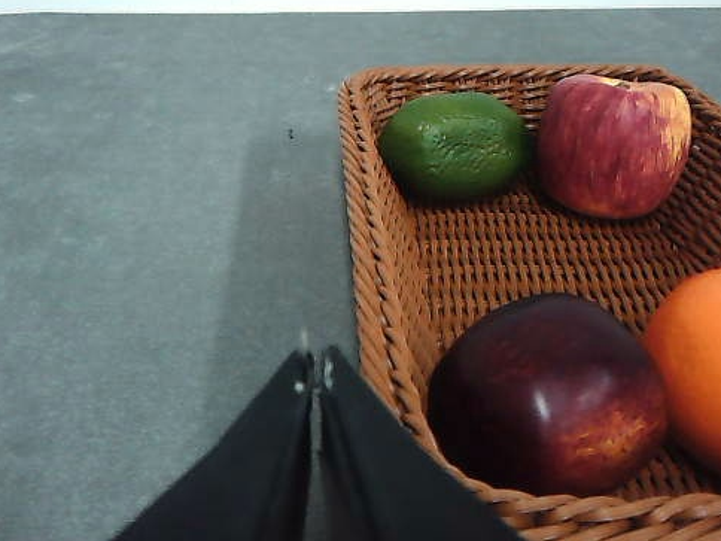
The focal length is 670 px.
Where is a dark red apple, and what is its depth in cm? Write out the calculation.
Position in the image: (548, 395)
Edge pixels: (428, 394), (663, 394)
Size in pixels = 663 − 428 = 235 px
Real size ≈ 6.8 cm
Depth = focal length × real size ÷ size in pixels = 670 × 6.8 ÷ 235 = 19.4 cm
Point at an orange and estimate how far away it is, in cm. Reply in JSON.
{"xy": [720, 370], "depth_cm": 20.3}
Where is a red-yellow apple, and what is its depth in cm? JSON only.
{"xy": [611, 145], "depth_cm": 32.0}
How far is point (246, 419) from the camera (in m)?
0.10
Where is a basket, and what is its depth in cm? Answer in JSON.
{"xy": [389, 283], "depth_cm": 22.8}
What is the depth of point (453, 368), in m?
0.21
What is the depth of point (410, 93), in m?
0.40
